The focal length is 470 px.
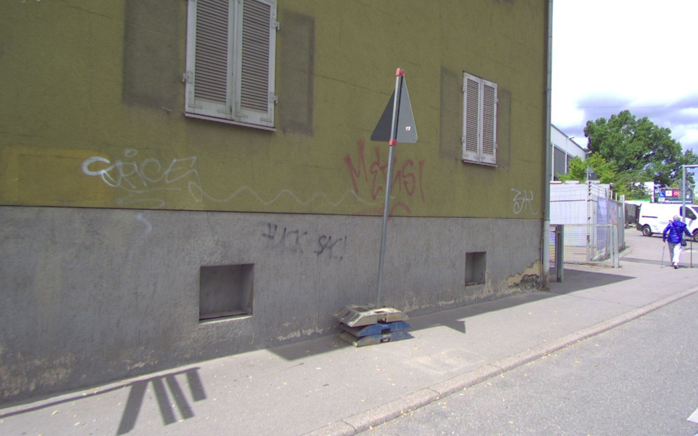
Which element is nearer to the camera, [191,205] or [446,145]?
[191,205]

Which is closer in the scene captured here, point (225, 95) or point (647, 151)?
point (225, 95)

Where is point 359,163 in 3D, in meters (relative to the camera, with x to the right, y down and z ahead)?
(0.12, -0.64, 5.69)

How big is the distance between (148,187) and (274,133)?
4.70 feet

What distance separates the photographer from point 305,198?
5142 mm

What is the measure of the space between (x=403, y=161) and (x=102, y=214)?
12.4ft

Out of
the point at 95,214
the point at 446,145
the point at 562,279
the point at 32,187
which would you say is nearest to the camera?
the point at 32,187

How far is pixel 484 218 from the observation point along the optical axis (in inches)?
300

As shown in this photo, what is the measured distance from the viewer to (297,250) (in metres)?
5.09

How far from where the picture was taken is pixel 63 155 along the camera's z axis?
3533 millimetres

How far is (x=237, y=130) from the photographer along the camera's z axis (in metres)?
4.56

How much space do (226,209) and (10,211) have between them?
174 cm

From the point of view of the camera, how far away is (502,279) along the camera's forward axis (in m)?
8.02

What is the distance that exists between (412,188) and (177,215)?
3306mm

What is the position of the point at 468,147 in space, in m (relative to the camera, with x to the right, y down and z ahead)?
(1.84, -1.05, 7.25)

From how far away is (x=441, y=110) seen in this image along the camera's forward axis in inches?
268

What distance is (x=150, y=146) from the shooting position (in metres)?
3.99

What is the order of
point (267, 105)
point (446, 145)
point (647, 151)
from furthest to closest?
1. point (647, 151)
2. point (446, 145)
3. point (267, 105)

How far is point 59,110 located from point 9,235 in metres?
0.98

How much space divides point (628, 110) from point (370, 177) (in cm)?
8355

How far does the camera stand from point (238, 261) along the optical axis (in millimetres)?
4593

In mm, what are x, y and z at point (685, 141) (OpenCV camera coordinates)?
(51590, -11415, 73506)

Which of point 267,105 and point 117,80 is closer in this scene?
point 117,80
